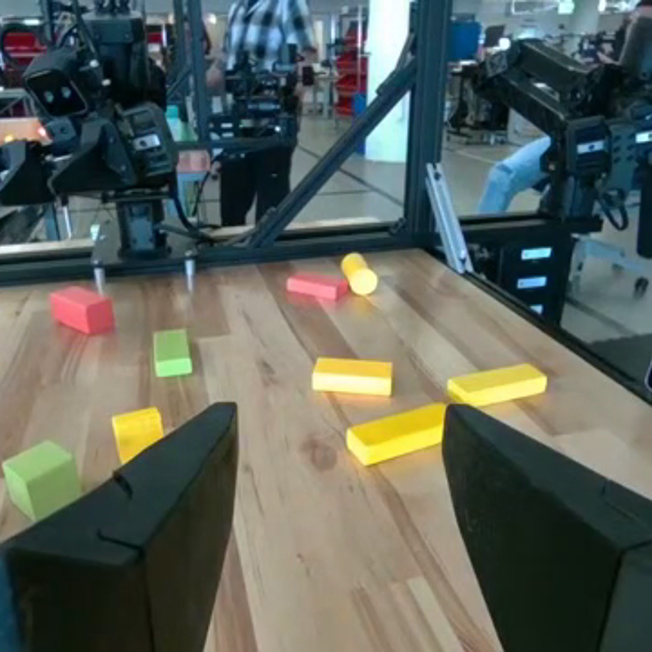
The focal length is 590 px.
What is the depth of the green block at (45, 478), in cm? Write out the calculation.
Real size: about 3.9 cm
Edges: (12, 495), (75, 464)
Apparent size = sqrt((75 - 12)^2 + (495 - 464)^2) = 70 px
Distance from the camera = focal length * real size / apparent size = 590 * 3.9 / 70 = 32.9 cm
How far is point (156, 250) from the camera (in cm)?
72.6
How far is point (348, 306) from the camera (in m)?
0.620
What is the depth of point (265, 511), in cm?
34.3
